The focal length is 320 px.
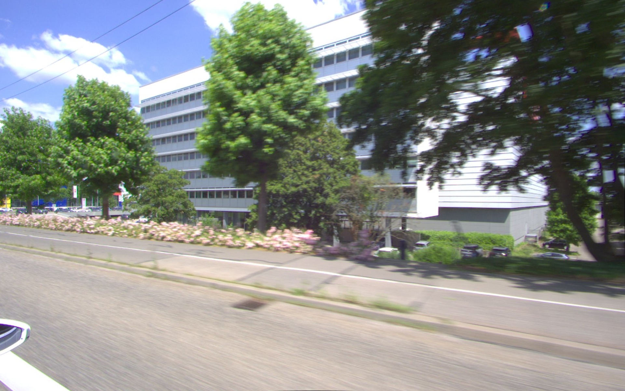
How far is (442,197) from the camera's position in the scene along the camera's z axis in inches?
1996

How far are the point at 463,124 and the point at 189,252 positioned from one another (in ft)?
33.2

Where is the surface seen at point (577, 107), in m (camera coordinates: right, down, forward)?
(5.10, -1.75, 6.15)

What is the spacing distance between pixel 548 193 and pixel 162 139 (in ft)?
212

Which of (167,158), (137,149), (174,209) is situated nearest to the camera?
(137,149)

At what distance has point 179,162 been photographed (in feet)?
199

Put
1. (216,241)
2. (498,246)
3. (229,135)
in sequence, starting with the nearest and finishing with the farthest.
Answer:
(229,135), (216,241), (498,246)

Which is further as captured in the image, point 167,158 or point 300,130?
point 167,158

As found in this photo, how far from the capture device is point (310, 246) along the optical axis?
9.06 m

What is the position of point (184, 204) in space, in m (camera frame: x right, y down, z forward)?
(-16.57, 0.38, 41.09)

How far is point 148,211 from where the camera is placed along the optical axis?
40828 mm

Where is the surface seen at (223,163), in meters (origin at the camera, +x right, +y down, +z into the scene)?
(-3.00, -1.21, 10.67)

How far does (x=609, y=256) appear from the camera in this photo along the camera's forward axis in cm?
877

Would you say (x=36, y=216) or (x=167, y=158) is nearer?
(x=36, y=216)

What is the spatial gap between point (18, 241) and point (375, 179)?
19562 mm

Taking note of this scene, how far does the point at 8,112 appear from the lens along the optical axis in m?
22.6

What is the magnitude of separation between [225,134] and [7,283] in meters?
6.01

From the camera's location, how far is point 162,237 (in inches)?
481

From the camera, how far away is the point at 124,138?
1658 cm

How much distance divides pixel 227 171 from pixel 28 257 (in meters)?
6.29

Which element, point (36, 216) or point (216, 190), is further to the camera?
point (216, 190)

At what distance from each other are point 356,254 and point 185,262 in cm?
428

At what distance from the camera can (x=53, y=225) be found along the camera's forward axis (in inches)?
677
